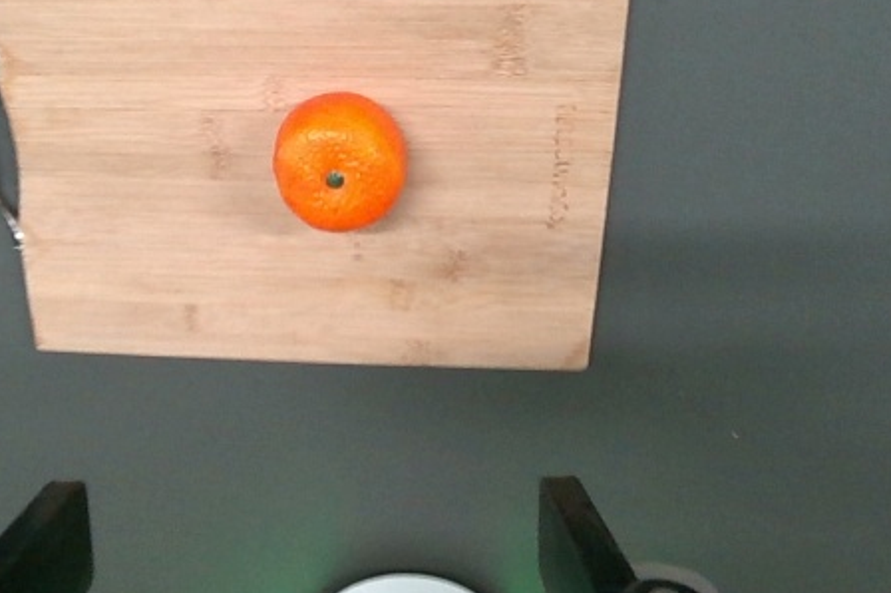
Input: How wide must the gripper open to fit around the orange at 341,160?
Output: 6.3cm.
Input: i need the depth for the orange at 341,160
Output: 36.2cm.
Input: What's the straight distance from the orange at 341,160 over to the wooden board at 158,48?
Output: 12.4cm.
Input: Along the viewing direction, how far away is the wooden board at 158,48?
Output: 40.6cm.
